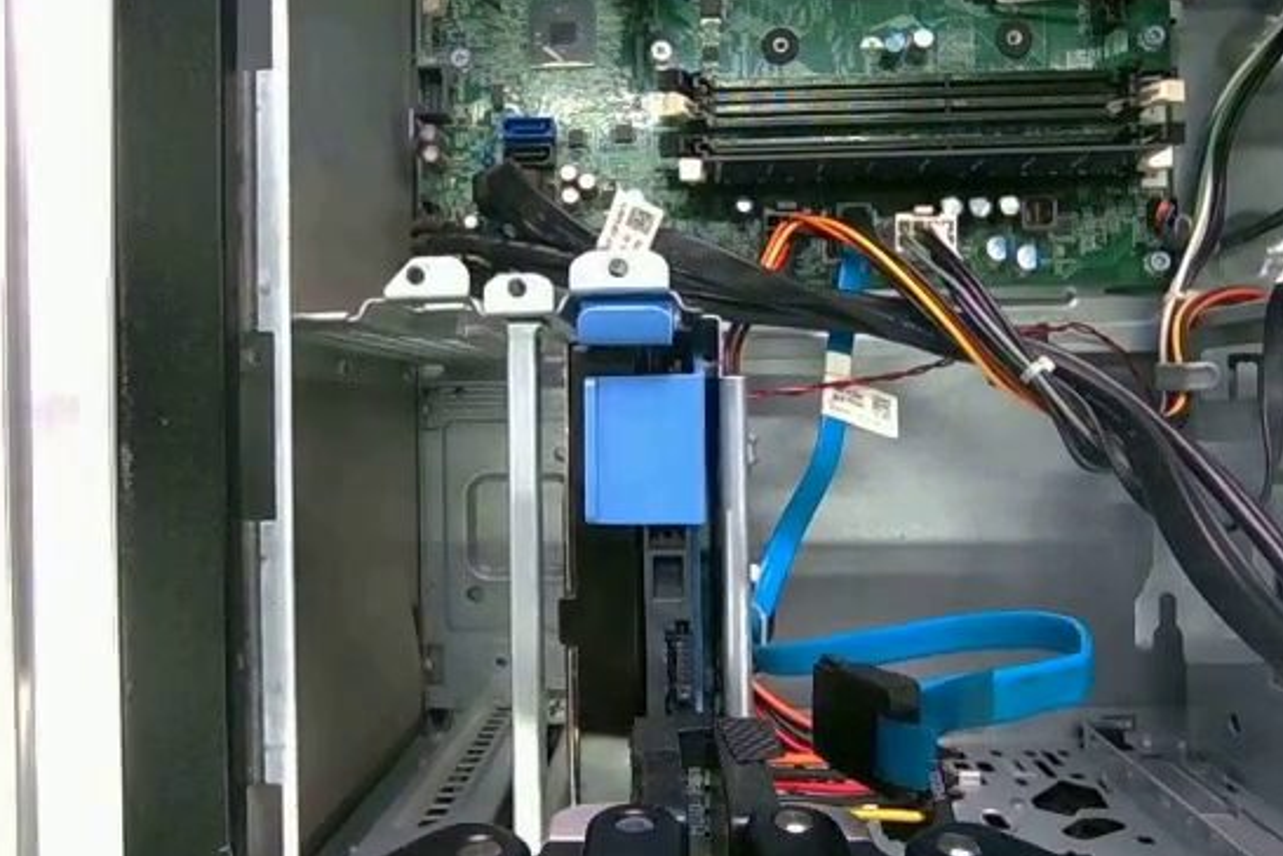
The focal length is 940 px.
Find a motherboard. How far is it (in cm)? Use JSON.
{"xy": [741, 24], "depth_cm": 30.7}
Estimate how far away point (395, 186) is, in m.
0.28
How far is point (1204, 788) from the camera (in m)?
0.28
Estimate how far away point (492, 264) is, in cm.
26.8
